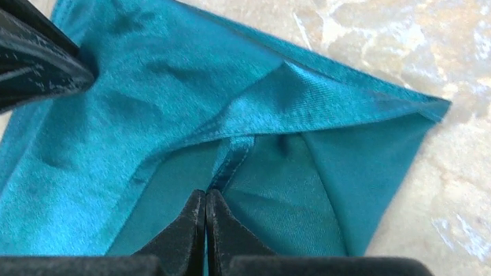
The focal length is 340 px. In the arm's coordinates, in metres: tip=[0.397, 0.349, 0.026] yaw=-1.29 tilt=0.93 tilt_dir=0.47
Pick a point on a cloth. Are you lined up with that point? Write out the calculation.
Cloth: at (218, 108)
Where the gripper would land if lowered vertically: (210, 194)
Error right in the picture ≈ 0.004 m
Error up in the picture ≈ 0.039 m
Picture right, in the arm's axes = (cos(yaw), sin(yaw)) = (cos(-1.29), sin(-1.29)) = (0.277, -0.961)
Picture up, in the arm's axes = (-sin(yaw), cos(yaw)) = (0.961, 0.277)
Move = error right × picture right + error up × picture up = 0.004 × (0.277, -0.961) + 0.039 × (0.961, 0.277) = (0.039, 0.007) m
New position = tip + move = (0.397, 0.349) + (0.039, 0.007) = (0.436, 0.356) m
Distance to move = √(0.039² + 0.007²) = 0.040 m
Lined up (within 0.02 m)? 0.040 ≥ 0.02, so no
